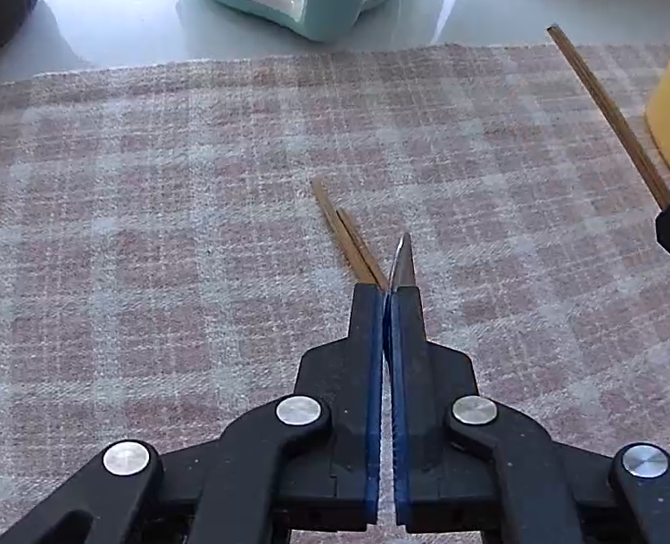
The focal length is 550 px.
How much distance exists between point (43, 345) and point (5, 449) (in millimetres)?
48

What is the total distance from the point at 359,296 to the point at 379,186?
0.507 ft

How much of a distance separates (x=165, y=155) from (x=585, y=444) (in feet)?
0.77

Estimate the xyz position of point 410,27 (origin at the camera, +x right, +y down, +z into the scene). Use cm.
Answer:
(4.9, -16.1, 33.5)

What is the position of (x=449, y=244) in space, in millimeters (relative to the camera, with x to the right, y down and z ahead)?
(53, -12, 253)

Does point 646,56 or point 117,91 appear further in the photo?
point 646,56

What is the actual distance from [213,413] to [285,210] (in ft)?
0.33

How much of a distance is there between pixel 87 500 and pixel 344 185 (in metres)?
0.21

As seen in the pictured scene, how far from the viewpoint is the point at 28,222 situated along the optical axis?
0.755 feet

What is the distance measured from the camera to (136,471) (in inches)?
2.83

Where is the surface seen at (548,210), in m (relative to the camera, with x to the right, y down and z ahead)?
(0.110, -0.029, 0.269)

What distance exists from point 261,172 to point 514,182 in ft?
0.43

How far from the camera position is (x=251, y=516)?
2.54 inches

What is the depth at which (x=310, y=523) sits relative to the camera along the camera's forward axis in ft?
0.25

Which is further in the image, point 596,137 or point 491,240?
point 596,137

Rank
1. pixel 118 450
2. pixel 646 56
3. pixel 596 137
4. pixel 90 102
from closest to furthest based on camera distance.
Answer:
1. pixel 118 450
2. pixel 90 102
3. pixel 596 137
4. pixel 646 56

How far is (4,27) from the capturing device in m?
0.28

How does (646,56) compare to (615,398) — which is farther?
(646,56)

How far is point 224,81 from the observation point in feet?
0.94

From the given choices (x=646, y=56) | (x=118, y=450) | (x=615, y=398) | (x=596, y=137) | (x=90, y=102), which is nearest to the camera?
(x=118, y=450)

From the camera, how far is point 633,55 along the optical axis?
1.160 ft

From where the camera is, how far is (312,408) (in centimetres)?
8.5

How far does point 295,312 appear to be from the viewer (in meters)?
0.23
